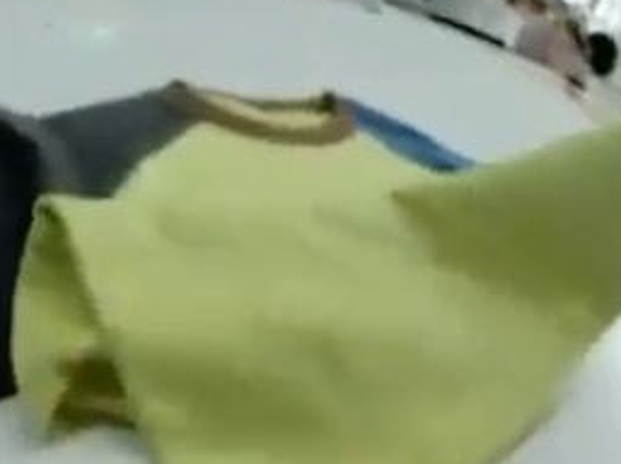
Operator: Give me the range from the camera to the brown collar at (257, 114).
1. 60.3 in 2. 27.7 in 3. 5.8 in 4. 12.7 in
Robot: 4. 12.7 in
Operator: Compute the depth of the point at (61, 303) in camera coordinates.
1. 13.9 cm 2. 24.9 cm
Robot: 1. 13.9 cm
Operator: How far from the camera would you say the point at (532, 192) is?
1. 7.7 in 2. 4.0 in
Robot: 1. 7.7 in
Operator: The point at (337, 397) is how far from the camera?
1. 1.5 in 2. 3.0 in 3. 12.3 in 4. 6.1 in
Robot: 4. 6.1 in
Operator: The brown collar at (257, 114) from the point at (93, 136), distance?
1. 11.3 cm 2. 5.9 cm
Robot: 1. 11.3 cm
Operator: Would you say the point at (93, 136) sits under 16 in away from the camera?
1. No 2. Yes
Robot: 2. Yes
